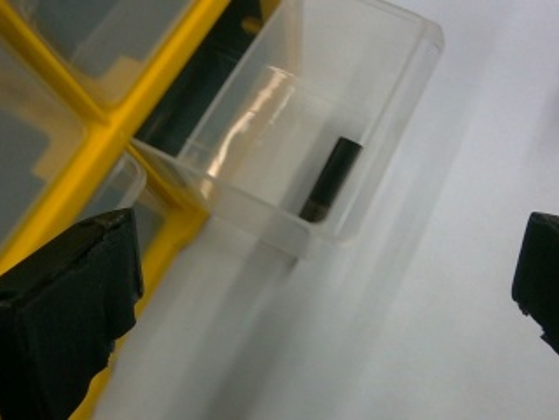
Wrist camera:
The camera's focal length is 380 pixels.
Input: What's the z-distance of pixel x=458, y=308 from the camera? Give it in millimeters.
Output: It's roughly 229 mm from the lens.
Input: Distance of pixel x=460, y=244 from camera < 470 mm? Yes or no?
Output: yes
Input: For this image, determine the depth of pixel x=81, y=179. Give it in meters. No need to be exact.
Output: Approximately 0.14 m.
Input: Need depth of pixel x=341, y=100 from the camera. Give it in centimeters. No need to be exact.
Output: The depth is 28 cm.
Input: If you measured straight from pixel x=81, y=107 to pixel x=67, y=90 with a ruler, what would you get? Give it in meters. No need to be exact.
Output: About 0.01 m apart.
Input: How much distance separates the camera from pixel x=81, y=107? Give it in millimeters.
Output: 137 mm or so.
